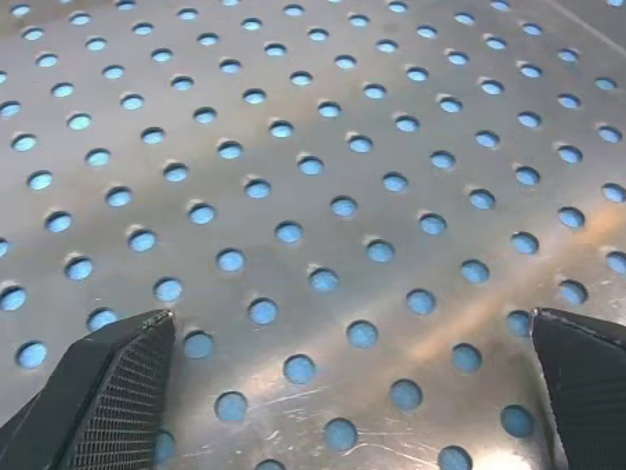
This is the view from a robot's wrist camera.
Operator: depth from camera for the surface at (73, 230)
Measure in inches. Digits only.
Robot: 5.0
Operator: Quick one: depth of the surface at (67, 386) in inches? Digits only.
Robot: 2.7
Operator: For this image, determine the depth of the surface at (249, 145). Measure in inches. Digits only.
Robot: 5.6
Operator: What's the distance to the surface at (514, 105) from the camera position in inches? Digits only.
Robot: 6.2
